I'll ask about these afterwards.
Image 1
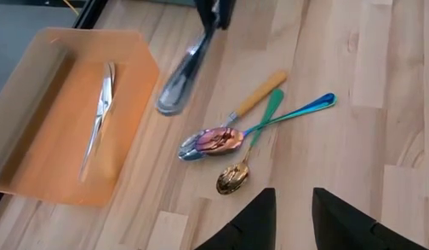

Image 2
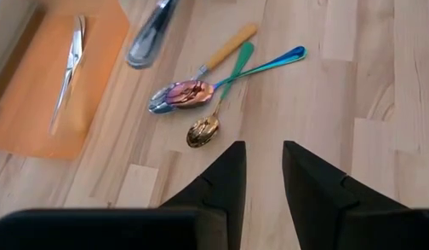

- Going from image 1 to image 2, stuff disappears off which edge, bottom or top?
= top
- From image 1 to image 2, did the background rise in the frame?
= yes
